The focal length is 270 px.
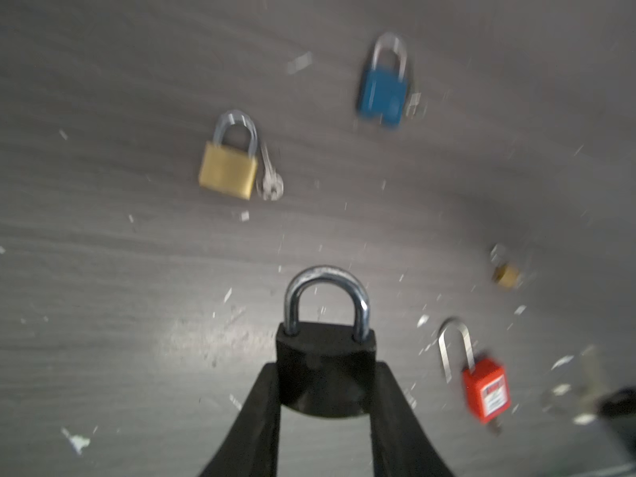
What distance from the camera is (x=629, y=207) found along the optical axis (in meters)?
0.356

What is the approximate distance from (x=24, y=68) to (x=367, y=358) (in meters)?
0.237

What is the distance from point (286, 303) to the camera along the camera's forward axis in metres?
0.090

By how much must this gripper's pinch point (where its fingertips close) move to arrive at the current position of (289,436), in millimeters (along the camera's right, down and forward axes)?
(-25, 111, 139)

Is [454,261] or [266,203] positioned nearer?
[266,203]

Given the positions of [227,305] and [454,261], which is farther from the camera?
[454,261]

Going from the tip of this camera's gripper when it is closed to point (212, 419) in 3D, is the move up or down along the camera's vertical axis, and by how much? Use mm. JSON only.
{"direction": "down", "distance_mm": 84}

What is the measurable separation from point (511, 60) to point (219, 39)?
28.5cm

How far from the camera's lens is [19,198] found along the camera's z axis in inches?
6.40

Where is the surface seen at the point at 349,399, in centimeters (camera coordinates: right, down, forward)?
(1.0, 4.7, 8.6)

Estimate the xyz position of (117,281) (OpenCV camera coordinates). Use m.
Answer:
(-0.135, 0.027, 0.183)

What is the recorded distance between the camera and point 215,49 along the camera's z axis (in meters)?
0.183

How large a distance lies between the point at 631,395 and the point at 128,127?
297 mm

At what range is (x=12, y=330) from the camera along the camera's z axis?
0.170 metres

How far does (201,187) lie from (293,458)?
0.740 ft

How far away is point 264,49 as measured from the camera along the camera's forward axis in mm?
193

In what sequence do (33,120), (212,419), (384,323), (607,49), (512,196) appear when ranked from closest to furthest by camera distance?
(33,120) → (212,419) → (384,323) → (512,196) → (607,49)

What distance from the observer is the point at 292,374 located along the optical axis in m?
0.087

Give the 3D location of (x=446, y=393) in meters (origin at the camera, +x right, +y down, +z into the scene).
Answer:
(0.137, 0.153, 0.286)

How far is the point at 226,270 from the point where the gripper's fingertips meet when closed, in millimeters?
131

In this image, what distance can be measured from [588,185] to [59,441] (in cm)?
56.0

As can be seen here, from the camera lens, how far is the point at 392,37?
0.222 meters

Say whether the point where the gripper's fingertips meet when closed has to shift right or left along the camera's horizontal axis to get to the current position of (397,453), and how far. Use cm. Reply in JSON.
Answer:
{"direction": "right", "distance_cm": 1.7}

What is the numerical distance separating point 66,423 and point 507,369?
16.05 inches

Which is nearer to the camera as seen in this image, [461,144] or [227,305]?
[227,305]

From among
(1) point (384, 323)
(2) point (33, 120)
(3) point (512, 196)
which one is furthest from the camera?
(3) point (512, 196)

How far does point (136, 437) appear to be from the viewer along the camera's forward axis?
19.9 cm
